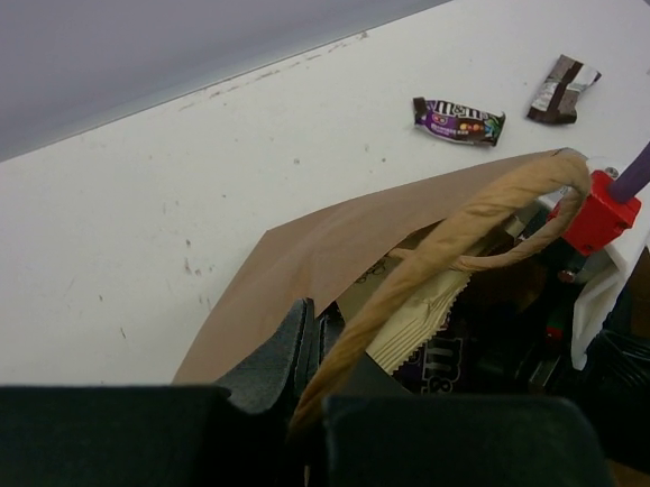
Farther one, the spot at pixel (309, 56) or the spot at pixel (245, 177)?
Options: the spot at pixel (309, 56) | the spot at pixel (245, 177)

the spot at pixel (309, 56)

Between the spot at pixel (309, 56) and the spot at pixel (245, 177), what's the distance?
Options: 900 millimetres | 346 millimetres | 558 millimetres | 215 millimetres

215 millimetres

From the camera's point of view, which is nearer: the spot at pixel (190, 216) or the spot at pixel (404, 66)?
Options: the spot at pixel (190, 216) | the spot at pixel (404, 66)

the spot at pixel (190, 216)

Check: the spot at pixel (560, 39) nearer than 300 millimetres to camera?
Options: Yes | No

No

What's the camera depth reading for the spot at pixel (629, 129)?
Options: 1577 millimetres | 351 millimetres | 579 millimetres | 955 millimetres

579 millimetres

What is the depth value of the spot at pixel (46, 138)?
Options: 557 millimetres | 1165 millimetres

557 millimetres

